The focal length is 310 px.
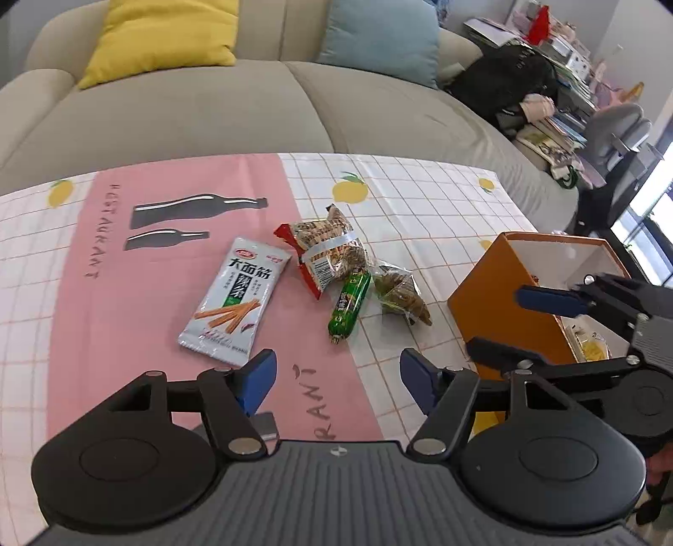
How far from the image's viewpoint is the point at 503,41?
95.6cm

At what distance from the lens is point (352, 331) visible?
299 mm

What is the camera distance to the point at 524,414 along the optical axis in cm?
6.4

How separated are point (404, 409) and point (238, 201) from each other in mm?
302

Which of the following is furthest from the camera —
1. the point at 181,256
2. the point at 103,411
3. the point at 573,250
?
the point at 573,250

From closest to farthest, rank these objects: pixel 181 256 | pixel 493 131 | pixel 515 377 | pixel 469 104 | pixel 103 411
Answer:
pixel 103 411, pixel 515 377, pixel 181 256, pixel 493 131, pixel 469 104

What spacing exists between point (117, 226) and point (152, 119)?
0.289 meters

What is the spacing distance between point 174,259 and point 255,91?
491mm

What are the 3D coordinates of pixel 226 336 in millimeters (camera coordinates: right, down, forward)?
(-96, 48, 254)

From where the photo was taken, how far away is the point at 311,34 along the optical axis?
0.841 meters

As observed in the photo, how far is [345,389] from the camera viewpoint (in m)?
0.261

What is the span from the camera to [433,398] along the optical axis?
0.102 m

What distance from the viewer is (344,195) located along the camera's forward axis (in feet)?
1.401

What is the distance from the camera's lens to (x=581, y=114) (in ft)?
2.988

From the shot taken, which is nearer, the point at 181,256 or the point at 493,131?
the point at 181,256

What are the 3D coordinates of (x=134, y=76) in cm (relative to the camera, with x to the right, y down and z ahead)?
(-52.0, -52.1, 54.6)

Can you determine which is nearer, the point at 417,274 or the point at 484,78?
the point at 417,274

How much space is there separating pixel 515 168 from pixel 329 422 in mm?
855

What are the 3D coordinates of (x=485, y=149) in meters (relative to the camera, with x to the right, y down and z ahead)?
(0.388, -0.345, 0.712)

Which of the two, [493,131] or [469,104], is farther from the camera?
[469,104]

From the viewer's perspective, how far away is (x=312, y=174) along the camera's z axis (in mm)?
442

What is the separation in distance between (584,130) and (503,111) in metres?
0.454

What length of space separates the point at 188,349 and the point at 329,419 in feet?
0.437
